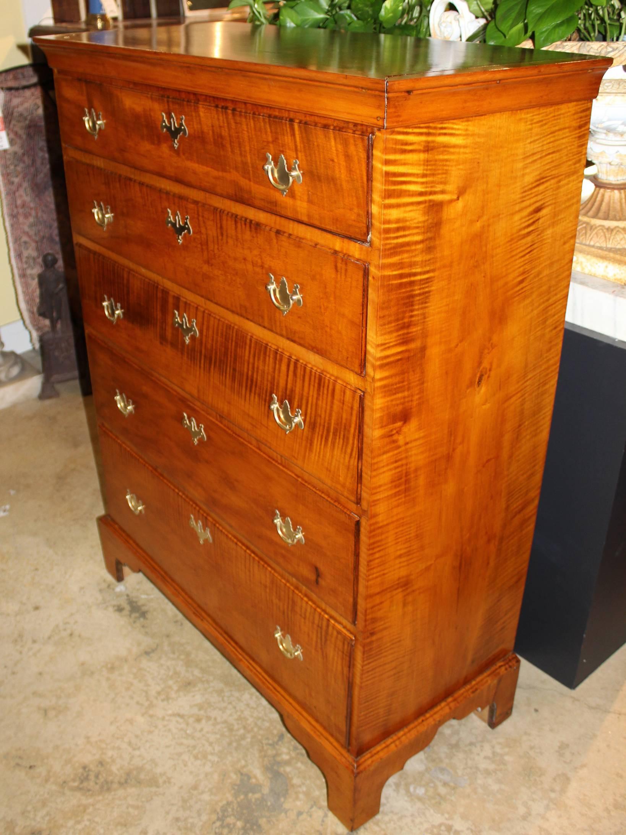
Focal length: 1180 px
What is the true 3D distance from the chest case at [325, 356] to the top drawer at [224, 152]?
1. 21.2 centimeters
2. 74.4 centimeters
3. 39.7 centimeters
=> 3.
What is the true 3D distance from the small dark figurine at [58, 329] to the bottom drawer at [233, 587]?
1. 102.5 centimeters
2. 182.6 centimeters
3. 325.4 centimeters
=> 2.
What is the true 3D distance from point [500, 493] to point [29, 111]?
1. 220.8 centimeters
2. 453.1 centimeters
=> 1.
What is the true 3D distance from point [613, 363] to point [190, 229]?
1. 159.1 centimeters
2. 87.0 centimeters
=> 2.
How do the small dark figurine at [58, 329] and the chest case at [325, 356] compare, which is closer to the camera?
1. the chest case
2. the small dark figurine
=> 1.
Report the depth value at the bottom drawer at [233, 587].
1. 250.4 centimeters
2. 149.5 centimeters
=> 1.
